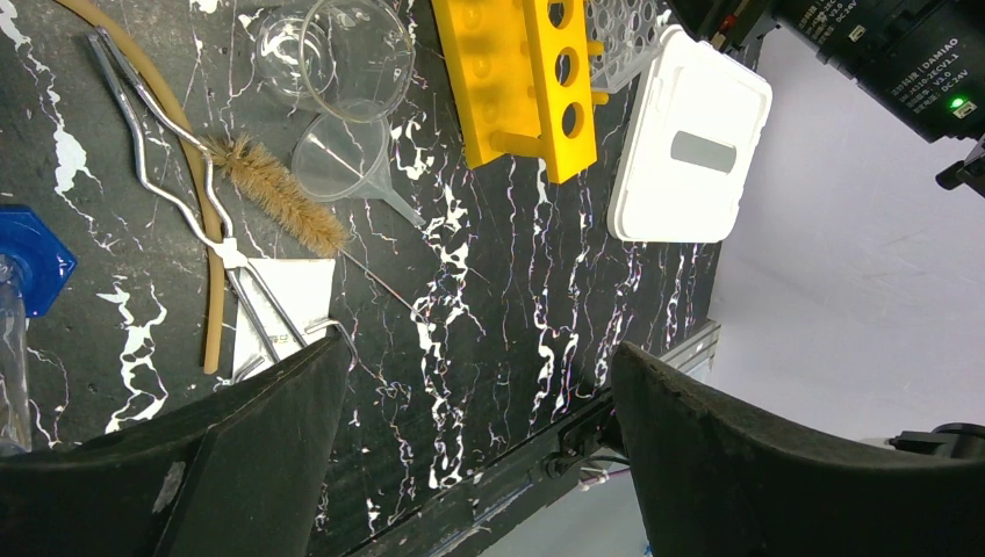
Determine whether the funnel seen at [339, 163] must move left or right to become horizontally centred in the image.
right
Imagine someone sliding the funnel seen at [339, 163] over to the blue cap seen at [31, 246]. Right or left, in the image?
left
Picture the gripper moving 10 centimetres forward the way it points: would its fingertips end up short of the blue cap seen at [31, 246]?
no
